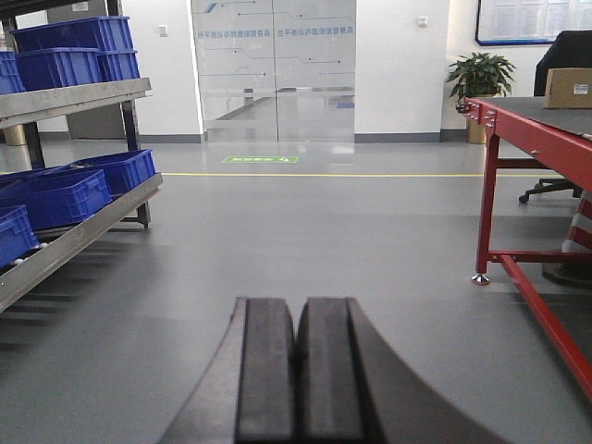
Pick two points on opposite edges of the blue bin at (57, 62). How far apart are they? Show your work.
True size ≈ 13.9 cm
Edge pixels: (56, 48), (61, 86)
Apparent size = √((61 − 56)² + (86 − 48)²) = 38 px
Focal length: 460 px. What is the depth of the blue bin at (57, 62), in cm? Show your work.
Depth = focal length × true size ÷ apparent size = 460 × 13.9 ÷ 38 = 168.3 cm
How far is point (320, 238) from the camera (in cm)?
257.4
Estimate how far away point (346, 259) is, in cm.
229.3
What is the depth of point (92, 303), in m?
1.98
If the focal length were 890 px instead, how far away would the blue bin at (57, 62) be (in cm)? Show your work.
Depth = focal length × true size ÷ apparent size = 890 × 13.9 ÷ 38 = 325.6 cm
